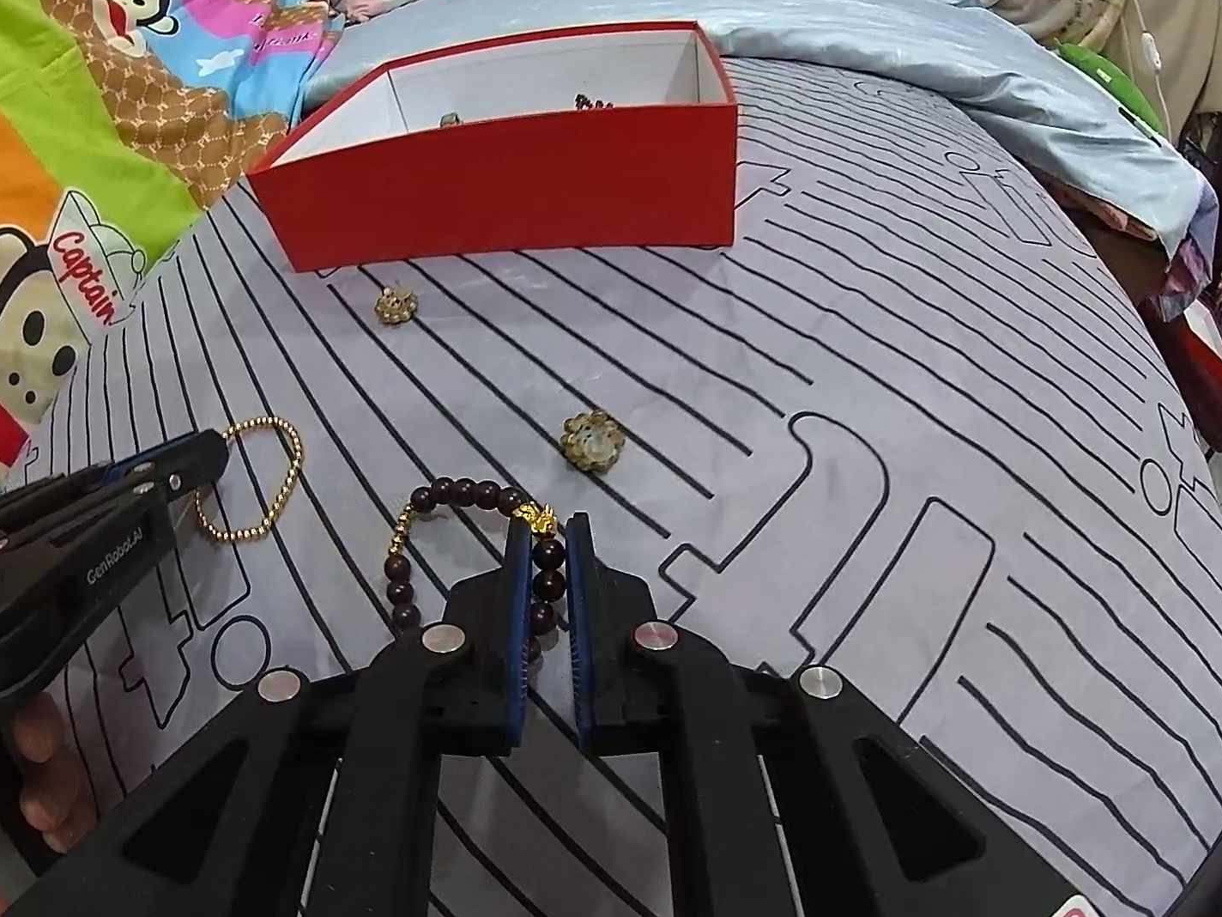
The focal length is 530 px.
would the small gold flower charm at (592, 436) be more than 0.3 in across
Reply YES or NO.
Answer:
YES.
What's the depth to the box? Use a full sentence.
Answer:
The distance between the lens and the box is 8.3 in.
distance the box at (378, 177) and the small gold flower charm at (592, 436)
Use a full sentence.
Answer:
The real-world distance between the box at (378, 177) and the small gold flower charm at (592, 436) is approximately 5.9 in.
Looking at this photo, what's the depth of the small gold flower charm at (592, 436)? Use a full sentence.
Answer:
From the viewpoint of this photo, the small gold flower charm at (592, 436) is 6.3 in away.
